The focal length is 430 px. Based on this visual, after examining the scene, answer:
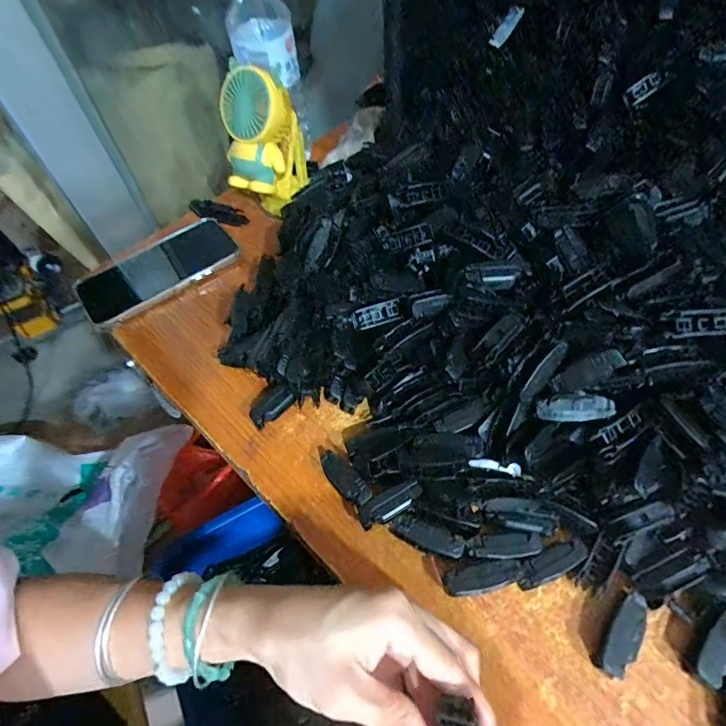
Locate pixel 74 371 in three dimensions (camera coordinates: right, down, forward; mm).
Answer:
(-764, 23, 1149)

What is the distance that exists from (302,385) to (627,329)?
0.25 m

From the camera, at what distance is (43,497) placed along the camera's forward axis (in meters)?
0.91

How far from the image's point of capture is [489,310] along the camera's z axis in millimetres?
318

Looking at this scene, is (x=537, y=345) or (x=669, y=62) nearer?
(x=537, y=345)

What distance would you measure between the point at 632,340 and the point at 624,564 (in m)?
0.15

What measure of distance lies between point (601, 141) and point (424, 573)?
1.488 feet

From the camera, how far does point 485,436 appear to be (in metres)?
0.31

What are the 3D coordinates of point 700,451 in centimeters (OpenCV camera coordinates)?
(21.2, 5.5, 27.2)

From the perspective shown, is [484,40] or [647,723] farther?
[484,40]

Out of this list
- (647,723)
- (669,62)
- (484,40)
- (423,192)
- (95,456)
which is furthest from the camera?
(95,456)

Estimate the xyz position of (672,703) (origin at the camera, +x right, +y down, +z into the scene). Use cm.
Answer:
(17.7, 19.5, 24.8)

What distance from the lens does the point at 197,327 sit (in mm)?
439

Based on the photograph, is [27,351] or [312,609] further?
[27,351]

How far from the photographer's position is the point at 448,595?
28.2cm

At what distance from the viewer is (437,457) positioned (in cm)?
31.5

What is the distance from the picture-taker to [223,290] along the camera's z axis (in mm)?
464

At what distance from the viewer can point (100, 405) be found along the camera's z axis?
1.03 m

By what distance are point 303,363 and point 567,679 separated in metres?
0.27

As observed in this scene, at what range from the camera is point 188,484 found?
841mm

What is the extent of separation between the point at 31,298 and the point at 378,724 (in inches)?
48.32

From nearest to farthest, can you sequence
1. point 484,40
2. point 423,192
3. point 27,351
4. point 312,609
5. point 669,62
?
1. point 312,609
2. point 423,192
3. point 669,62
4. point 484,40
5. point 27,351

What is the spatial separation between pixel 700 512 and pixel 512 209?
0.27 m
